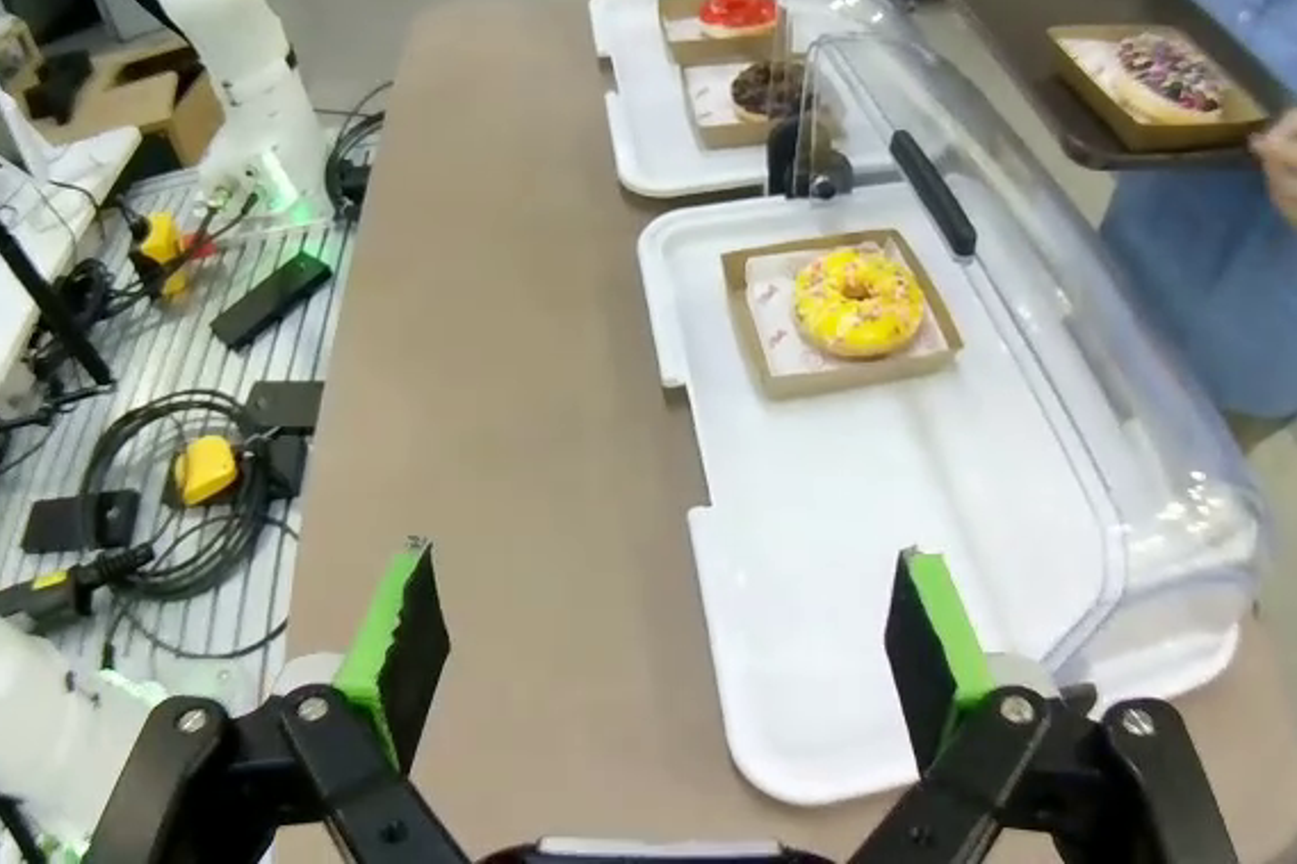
1. After flipping this image so top swaps with bottom, is the yellow donut on the left or right?
Right.
2. If a printed copy of the photo were rotated by 180 degrees once, where would the yellow donut be, right or left?
Left.
3. Suppose a toy car drives from the cardboard box seen at (908, 363) straight to the photo's right side. Does it have to cross the middle of the photo?
No.
